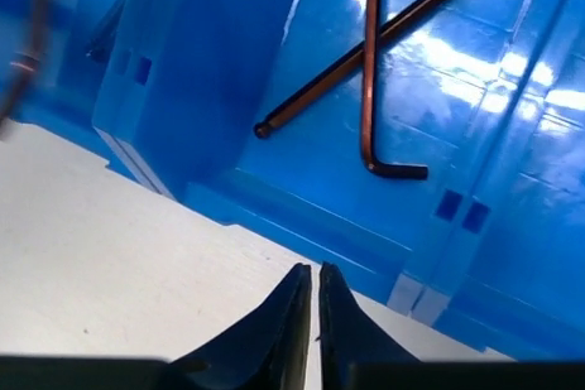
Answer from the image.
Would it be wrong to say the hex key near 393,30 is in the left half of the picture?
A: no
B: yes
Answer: B
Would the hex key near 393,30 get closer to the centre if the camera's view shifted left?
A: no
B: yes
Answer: A
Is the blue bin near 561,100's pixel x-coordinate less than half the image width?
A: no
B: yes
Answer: A
